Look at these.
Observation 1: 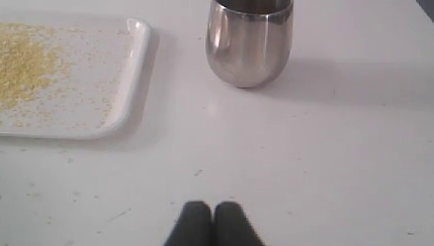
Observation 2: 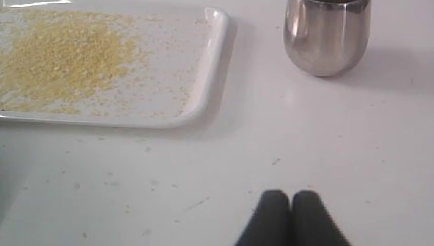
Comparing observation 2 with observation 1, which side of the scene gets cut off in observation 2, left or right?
right
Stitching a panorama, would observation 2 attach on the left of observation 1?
yes
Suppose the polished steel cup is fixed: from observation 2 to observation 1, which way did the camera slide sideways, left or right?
right
